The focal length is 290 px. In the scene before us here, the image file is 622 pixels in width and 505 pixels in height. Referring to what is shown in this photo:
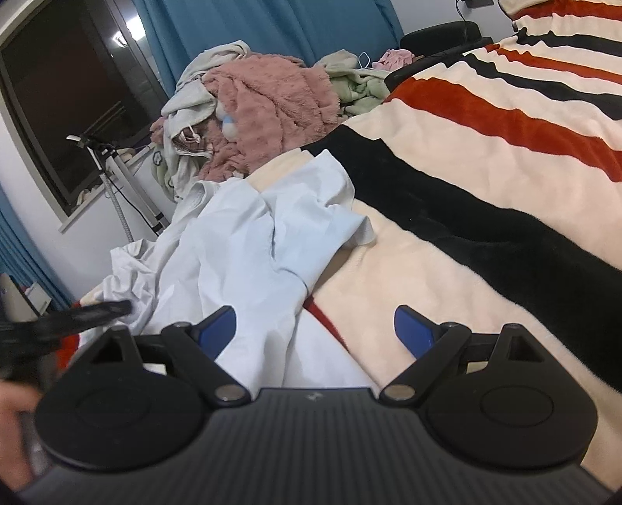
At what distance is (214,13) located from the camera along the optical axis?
109.3 cm

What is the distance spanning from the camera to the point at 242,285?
0.28 meters

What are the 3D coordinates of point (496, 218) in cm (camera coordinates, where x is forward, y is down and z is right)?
(21.9, -2.0, 15.9)

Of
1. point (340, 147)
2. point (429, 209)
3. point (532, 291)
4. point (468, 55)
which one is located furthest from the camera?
point (468, 55)

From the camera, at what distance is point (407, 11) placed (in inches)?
51.45

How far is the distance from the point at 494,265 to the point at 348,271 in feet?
0.41

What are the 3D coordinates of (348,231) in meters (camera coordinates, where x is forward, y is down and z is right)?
(0.250, -0.009, 0.028)

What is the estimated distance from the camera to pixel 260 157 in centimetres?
87.7

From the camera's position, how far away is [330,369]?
172 mm

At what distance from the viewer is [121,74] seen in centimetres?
118.9

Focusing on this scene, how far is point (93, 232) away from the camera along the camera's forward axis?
4.388 feet

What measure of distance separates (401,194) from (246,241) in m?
0.18

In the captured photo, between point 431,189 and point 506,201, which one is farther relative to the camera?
point 431,189

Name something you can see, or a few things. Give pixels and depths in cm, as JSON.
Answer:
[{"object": "blue curtain", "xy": [271, 27], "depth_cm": 124.1}]

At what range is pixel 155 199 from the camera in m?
1.31

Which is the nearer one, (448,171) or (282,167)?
(448,171)

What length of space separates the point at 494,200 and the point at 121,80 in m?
1.87

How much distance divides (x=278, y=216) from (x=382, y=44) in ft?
5.71
